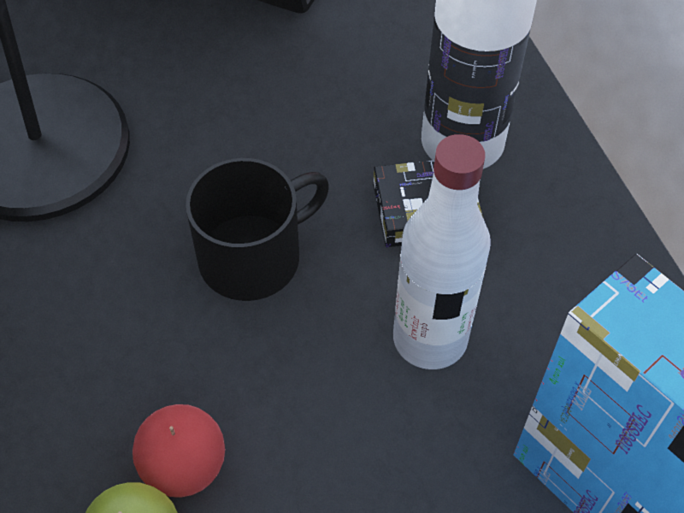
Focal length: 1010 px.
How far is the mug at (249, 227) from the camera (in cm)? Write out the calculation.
Real span ≈ 11.4 cm
Edge pixels: (234, 299), (264, 161)
Apparent span = √((264 − 234)² + (299 − 161)²) = 141 px
Distance = focal length × real span / apparent span = 1010 × 11.4 / 141 = 81.7 cm
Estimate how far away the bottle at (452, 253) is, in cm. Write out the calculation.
Real span ≈ 5.8 cm
Edge pixels: (401, 243), (486, 260)
Apparent span = √((486 − 401)² + (260 − 243)²) = 87 px
Distance = focal length × real span / apparent span = 1010 × 5.8 / 87 = 67.3 cm
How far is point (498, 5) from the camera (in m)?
0.735
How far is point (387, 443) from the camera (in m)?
0.756
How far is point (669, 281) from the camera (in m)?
0.582
